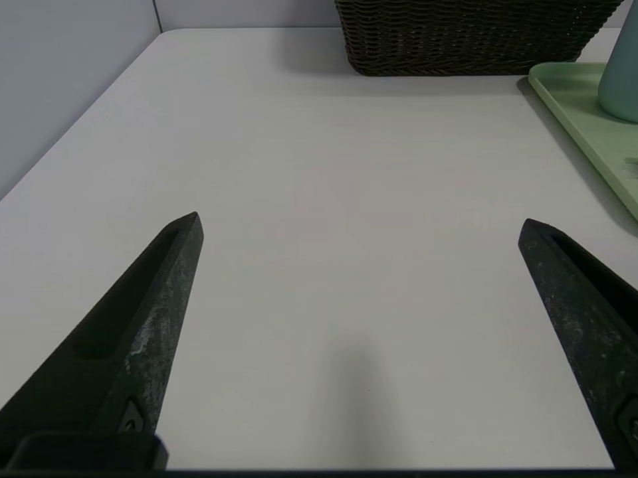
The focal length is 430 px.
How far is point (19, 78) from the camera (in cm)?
32.2
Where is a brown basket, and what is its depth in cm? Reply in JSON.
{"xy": [411, 37], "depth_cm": 40.4}
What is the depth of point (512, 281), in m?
0.236
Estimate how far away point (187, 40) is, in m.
0.544
